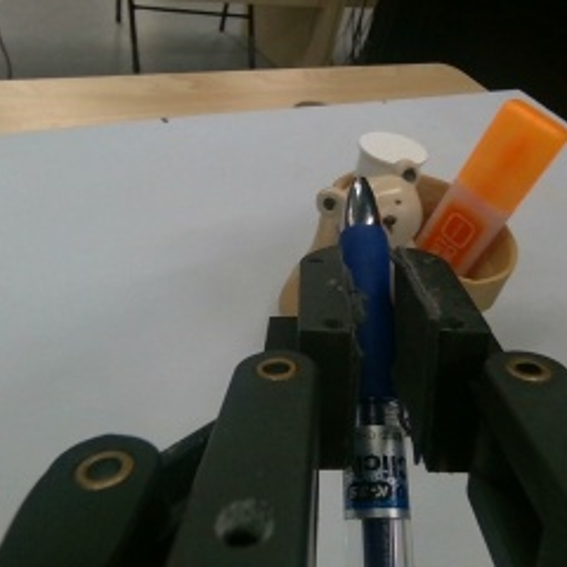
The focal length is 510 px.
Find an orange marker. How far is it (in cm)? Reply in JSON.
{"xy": [523, 140], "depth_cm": 18.4}
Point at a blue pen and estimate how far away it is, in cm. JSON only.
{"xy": [376, 502], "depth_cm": 7.9}
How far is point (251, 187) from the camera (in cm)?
32.0
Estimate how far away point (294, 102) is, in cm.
45.2
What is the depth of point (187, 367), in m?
0.221
